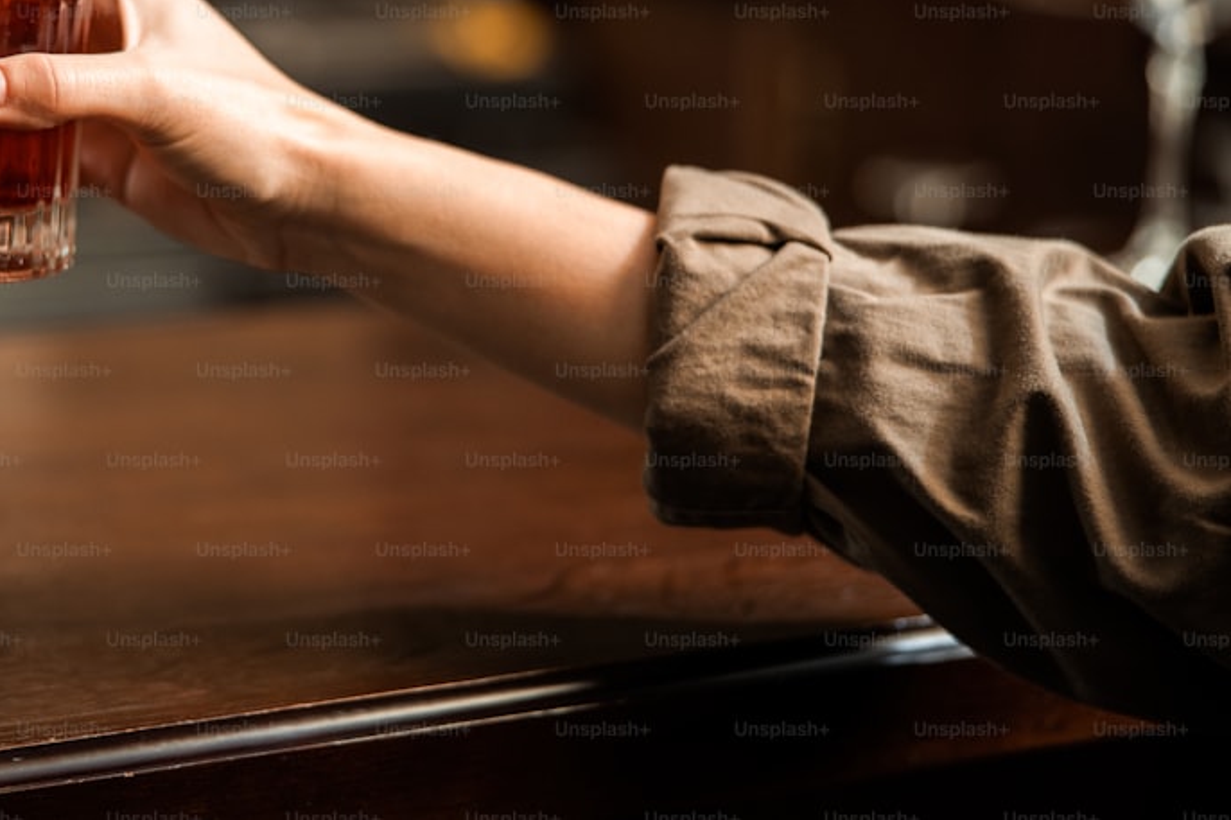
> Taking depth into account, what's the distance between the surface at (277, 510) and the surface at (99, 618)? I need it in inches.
4.4
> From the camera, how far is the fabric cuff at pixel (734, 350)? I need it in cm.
79.9
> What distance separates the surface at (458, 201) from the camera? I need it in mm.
847
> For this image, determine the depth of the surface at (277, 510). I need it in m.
0.938
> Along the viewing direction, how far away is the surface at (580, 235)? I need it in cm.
84.4
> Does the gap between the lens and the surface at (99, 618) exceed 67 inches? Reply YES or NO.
NO.
